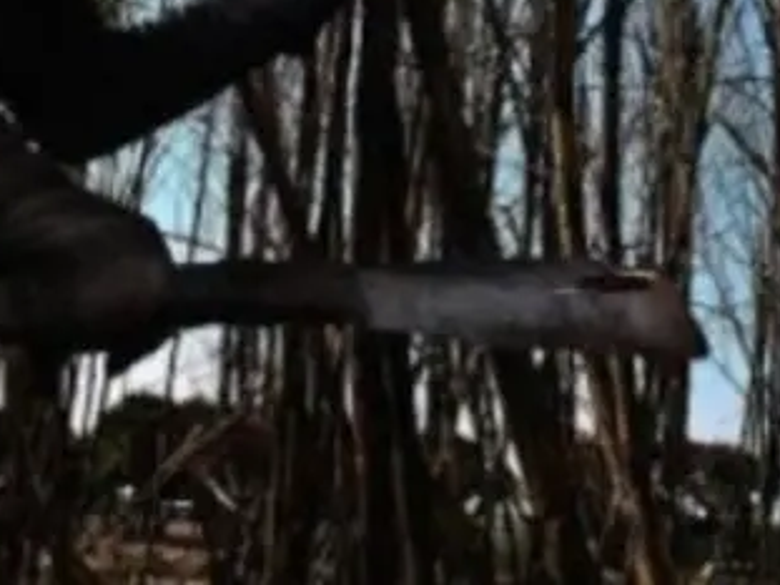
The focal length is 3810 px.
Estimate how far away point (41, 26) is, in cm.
396.8
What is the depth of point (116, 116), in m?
4.057
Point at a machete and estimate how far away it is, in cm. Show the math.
Location: (450, 305)
Edge pixels: (174, 289), (690, 315)
Apparent size = √((690 - 174)² + (315 - 289)²) = 517 px
Real size ≈ 46.0 cm
Distance from the camera = focal length · real size / apparent size = 3810 · 46.0 / 517 = 339.0 cm
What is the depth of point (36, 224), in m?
3.401
